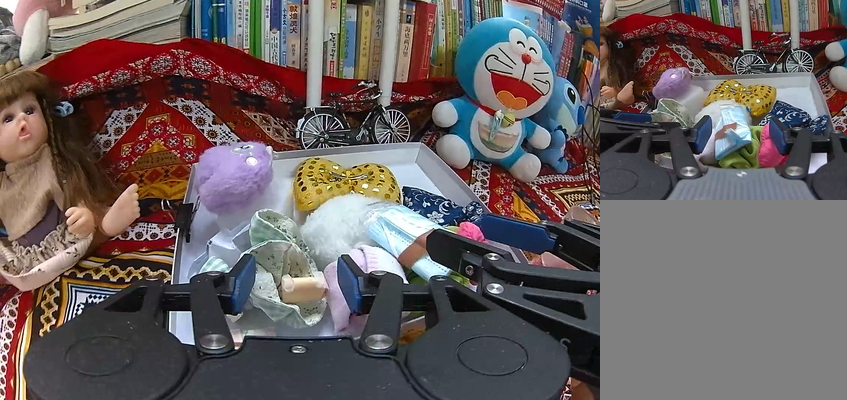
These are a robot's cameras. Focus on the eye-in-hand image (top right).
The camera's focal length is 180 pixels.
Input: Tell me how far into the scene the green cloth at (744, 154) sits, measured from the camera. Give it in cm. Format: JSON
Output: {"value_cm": 17.0}
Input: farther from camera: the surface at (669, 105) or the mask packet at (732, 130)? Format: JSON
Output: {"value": "surface at (669, 105)"}
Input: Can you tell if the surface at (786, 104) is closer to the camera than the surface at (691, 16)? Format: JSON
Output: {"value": true}
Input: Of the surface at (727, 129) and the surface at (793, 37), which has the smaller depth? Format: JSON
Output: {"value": "surface at (727, 129)"}
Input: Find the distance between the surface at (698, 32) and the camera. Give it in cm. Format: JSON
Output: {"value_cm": 40.0}
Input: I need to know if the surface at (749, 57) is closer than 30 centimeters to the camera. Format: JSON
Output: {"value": false}
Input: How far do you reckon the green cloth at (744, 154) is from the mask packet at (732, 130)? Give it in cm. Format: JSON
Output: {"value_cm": 2.7}
